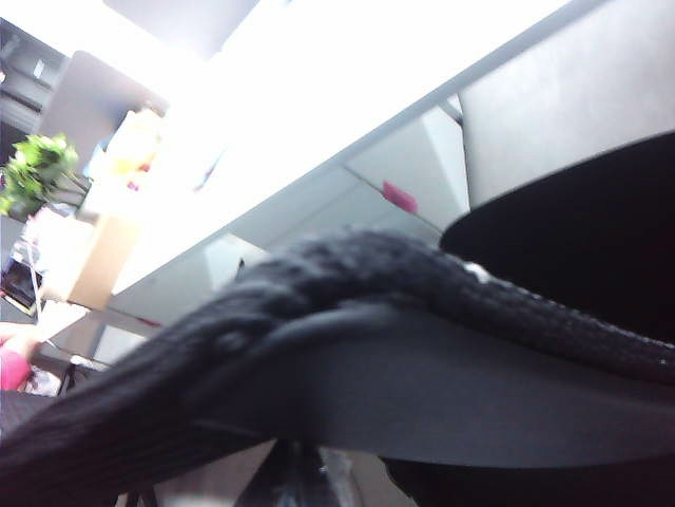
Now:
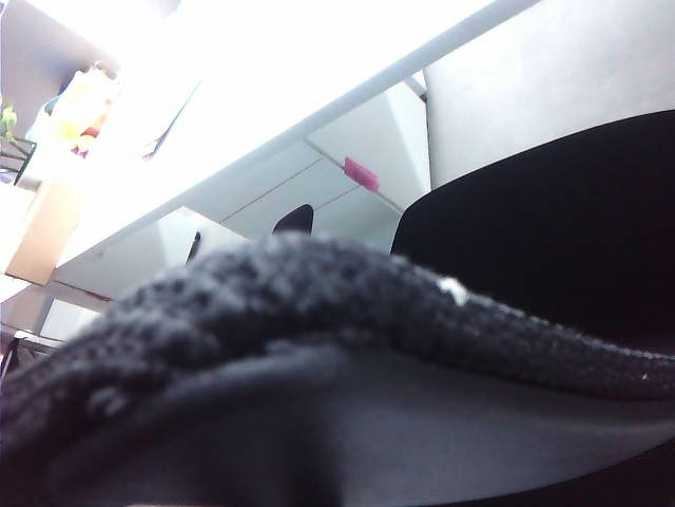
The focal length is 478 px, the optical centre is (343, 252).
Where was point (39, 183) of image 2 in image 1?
[97, 216]
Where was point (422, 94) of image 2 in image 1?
[458, 118]
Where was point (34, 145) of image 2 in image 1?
[91, 180]
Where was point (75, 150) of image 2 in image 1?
[129, 184]
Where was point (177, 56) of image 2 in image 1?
[223, 93]
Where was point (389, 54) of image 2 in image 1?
[426, 84]
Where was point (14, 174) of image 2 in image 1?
[73, 208]
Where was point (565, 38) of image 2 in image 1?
[602, 56]
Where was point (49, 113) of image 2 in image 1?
[104, 151]
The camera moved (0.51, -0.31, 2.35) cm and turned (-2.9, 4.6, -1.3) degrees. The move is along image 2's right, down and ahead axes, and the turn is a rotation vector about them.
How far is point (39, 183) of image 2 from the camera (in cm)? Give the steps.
Same point in image 1: (97, 216)
Lens distortion: small
With the camera's turn undone = (97, 216) rotated by (2.9, -4.6, 1.3) degrees = (46, 183)
Disparity in x = 46 - 39 = 7 px, too small to triangulate
Depth ≈ 141.6 cm
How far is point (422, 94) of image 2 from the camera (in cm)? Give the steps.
Same point in image 1: (458, 118)
Lens distortion: small
With the camera's turn undone = (458, 118) rotated by (2.9, -4.6, 1.3) degrees = (423, 96)
Disparity in y = 96 - 94 = 2 px, too small to triangulate
Depth ≈ 172.5 cm
